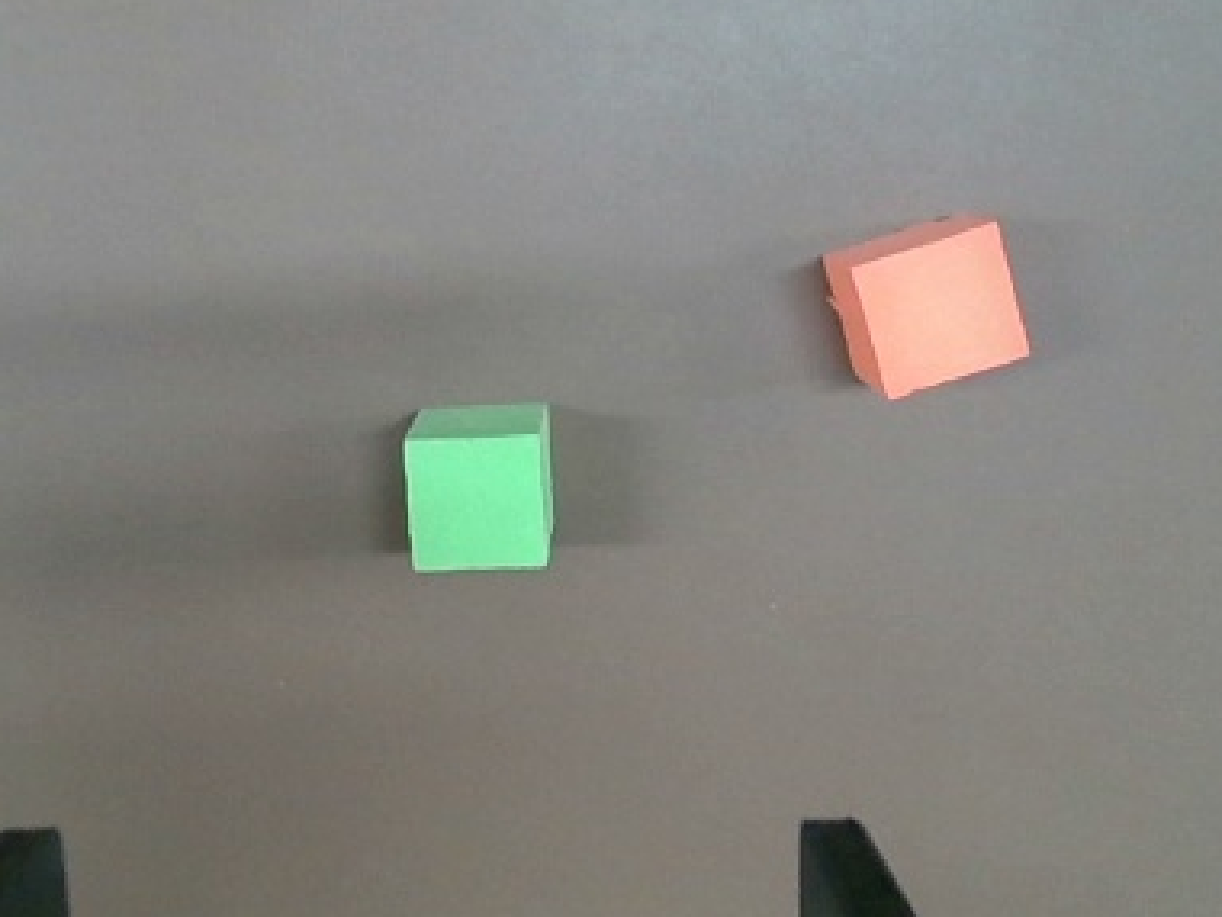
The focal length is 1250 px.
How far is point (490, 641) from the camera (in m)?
0.610
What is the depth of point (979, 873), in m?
0.622
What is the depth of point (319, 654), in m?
0.616
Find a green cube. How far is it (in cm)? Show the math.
Location: (480, 464)
Endpoints: (410, 490), (551, 485)
Apparent size = √((551 − 410)² + (490 − 485)²) = 141 px
Actual size ≈ 6.1 cm
Distance = focal length × actual size ÷ apparent size = 1250 × 6.1 ÷ 141 = 54.1 cm
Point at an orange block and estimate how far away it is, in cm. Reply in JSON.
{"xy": [921, 294], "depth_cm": 50.6}
